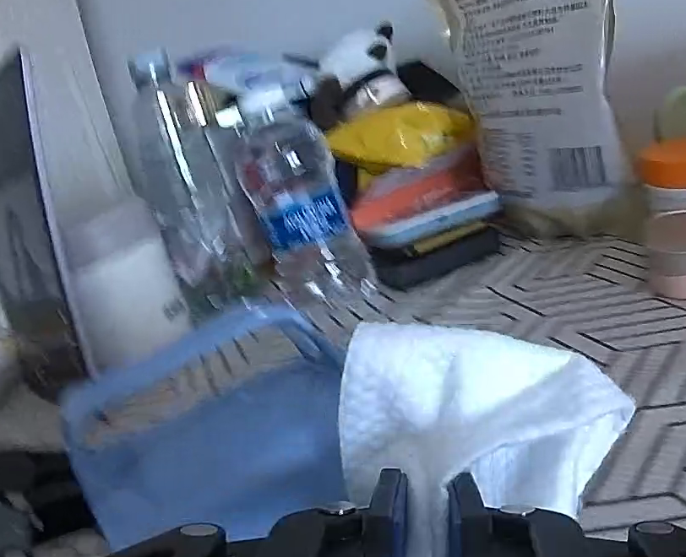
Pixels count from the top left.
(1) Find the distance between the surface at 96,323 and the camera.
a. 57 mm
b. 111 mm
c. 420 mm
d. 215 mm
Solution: c
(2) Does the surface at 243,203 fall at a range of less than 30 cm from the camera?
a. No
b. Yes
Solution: a
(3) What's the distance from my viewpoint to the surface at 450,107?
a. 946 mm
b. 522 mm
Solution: b
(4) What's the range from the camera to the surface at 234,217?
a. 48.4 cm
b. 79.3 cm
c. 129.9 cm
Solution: a
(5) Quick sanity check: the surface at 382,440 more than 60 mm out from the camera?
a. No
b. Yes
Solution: b
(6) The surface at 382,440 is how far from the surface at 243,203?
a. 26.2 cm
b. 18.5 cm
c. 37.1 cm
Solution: c
